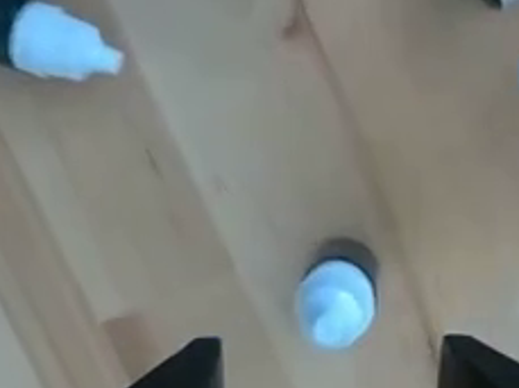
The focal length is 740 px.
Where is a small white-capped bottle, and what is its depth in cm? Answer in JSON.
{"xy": [334, 296], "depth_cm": 15.7}
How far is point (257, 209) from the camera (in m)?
0.196
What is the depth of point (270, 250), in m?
0.198
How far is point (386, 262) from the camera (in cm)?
19.3
